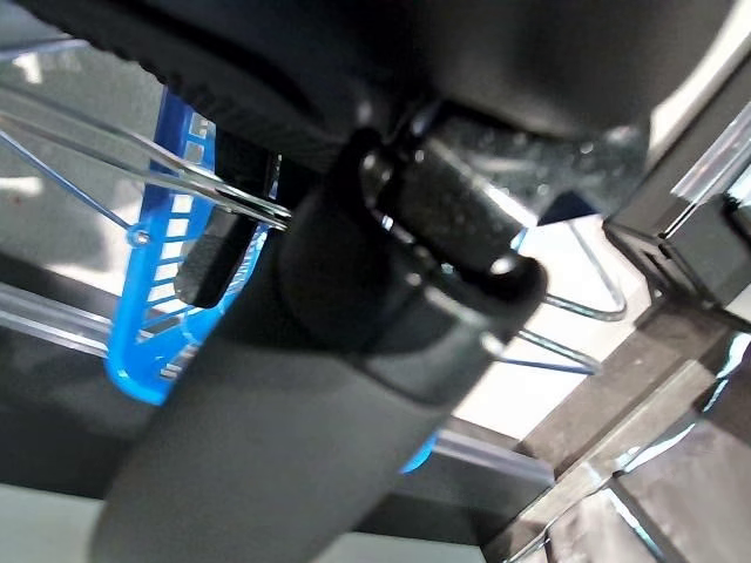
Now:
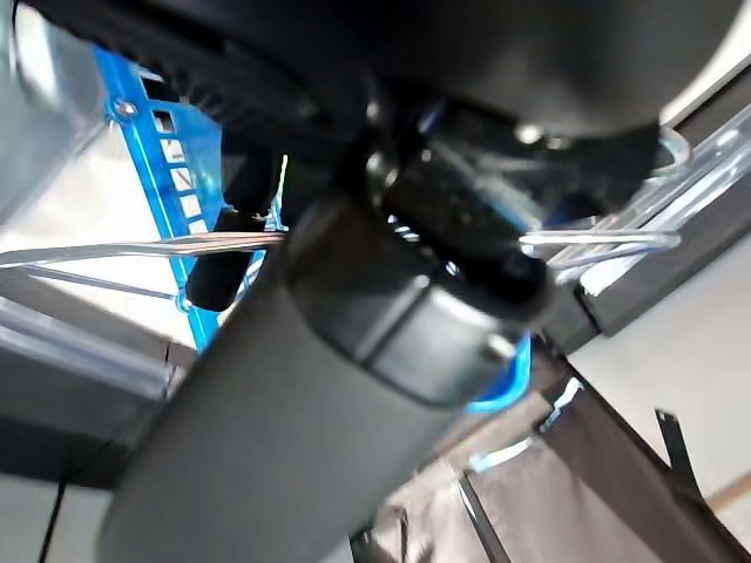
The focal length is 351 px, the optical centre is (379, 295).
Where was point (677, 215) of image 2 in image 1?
out of view
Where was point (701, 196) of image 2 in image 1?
out of view
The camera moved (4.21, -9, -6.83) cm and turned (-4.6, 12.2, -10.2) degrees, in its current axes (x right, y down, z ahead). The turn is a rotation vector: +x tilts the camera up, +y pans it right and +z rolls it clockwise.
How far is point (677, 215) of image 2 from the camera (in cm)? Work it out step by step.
Same point in image 1: out of view, so can't triangulate
Estimated depth ~ 66.7 cm
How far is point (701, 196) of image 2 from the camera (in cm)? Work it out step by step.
Same point in image 1: out of view, so can't triangulate
Estimated depth ~ 65.8 cm
